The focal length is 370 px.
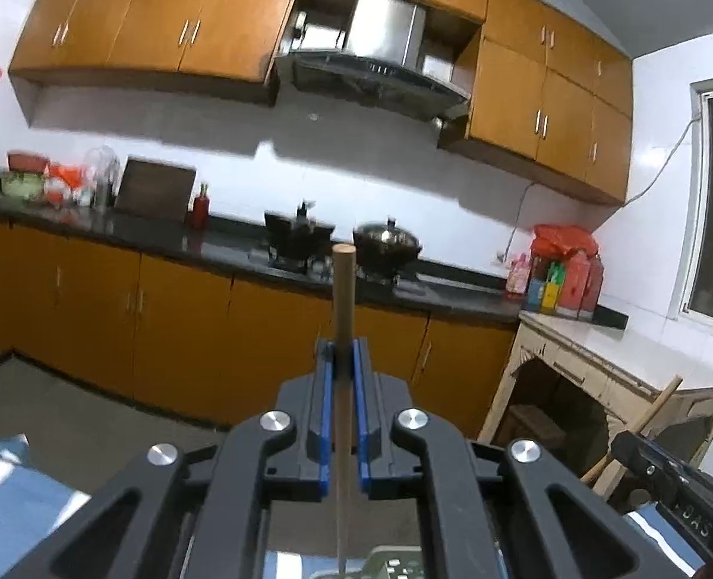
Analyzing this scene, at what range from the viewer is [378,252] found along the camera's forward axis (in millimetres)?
1561

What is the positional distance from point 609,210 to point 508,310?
1072 millimetres

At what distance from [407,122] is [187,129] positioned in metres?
1.177

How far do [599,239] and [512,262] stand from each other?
24.85 inches

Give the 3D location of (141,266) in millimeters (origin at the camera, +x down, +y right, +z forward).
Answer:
(-75, -815, 1214)

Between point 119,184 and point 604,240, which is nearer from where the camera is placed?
point 119,184

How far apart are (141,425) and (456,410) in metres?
1.376

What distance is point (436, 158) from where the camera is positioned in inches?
72.73

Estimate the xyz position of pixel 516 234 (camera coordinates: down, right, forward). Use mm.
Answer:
(-310, 952, 2002)

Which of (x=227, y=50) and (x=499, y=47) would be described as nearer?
(x=227, y=50)

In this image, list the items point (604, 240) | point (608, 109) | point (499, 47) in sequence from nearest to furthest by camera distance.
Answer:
point (499, 47)
point (608, 109)
point (604, 240)

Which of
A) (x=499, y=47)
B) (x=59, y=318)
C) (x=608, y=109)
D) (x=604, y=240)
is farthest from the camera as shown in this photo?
(x=604, y=240)

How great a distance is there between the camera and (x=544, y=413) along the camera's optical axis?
50.96 inches

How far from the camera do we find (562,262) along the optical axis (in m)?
1.847

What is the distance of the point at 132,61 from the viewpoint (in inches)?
46.66

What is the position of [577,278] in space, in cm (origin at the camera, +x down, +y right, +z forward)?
(-3.8, 117.7, 168.5)

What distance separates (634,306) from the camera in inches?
60.99

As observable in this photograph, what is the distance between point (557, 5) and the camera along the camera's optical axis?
1399 mm

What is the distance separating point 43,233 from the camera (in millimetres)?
1115

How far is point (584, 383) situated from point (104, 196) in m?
2.277

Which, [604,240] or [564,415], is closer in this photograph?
[564,415]

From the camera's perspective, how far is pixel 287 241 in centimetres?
148.3

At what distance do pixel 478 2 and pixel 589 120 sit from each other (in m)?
0.862
